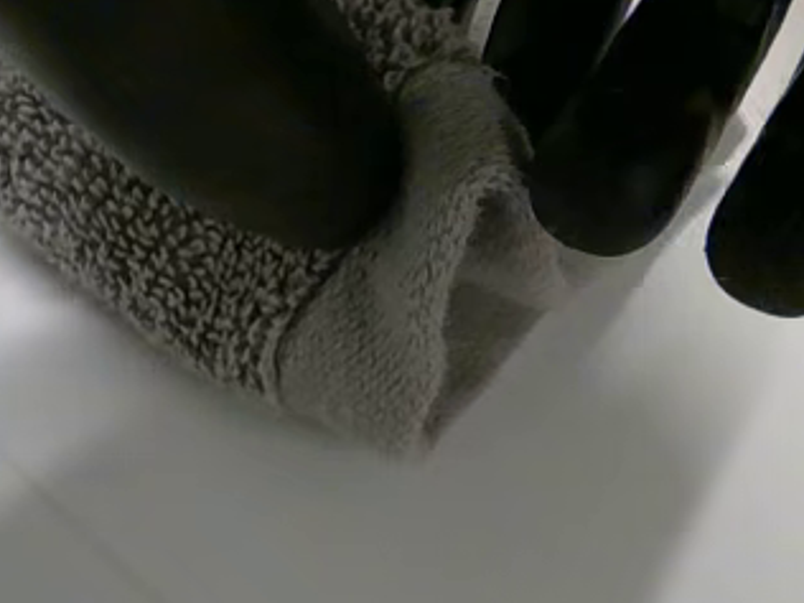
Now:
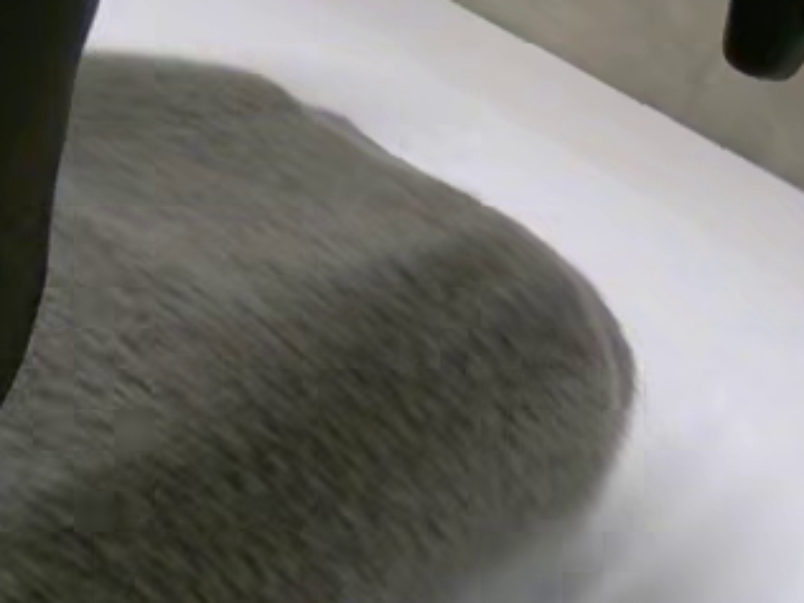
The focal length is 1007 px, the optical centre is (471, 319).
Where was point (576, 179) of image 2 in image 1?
out of view
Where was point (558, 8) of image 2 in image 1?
out of view
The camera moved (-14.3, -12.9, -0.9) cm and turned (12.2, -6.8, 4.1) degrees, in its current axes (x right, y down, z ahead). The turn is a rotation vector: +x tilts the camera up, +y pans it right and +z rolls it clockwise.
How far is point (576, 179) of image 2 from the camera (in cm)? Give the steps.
In image 1: out of view, so can't triangulate
Depth ≈ 55.6 cm
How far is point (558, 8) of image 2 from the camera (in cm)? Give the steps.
In image 1: out of view, so can't triangulate
Depth ≈ 72.5 cm
